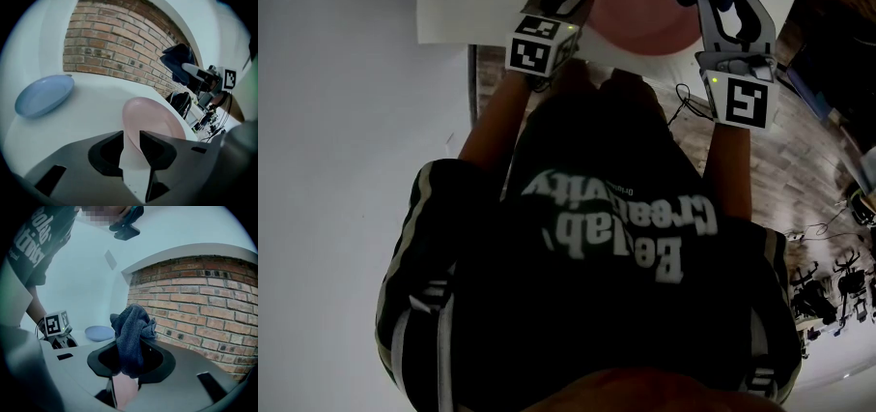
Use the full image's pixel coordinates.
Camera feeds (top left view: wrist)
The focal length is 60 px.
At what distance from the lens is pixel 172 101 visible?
0.827 metres

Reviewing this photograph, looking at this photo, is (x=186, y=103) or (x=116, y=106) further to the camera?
(x=186, y=103)

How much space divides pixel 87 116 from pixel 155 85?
0.690 m

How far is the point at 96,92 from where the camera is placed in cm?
25.0

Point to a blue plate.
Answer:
(44,94)

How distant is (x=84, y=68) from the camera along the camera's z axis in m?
0.329

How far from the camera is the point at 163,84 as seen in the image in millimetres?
679

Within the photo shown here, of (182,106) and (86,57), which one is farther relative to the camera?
(182,106)

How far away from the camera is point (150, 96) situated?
0.419m

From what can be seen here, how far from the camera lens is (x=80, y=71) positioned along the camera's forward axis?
32.7 cm

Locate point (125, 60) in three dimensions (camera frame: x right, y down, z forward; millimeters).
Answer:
(-32, -311, 394)

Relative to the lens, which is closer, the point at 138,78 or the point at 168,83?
the point at 138,78

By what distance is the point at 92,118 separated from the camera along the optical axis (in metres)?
0.161

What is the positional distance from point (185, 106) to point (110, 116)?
1.119m

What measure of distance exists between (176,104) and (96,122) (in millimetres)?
1001

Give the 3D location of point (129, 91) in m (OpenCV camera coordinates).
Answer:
(-0.004, -0.069, 0.365)

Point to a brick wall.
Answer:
[117, 44]

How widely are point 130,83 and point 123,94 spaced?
0.635 ft

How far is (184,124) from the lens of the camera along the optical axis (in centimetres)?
31.6

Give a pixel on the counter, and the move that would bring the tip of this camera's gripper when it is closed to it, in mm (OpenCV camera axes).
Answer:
(93, 117), offset (-120, -9, 55)
